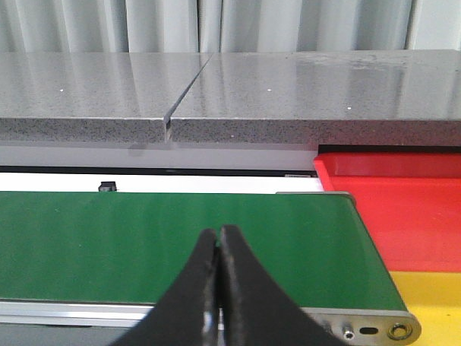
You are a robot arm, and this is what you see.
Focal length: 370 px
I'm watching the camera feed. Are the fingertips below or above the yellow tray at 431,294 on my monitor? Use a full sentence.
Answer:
In the picture, the fingertips are above the yellow tray at 431,294.
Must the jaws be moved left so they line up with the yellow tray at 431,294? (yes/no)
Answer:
no
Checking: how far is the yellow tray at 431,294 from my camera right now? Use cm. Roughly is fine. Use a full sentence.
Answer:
From where the picture was taken, the yellow tray at 431,294 is about 33 cm away.
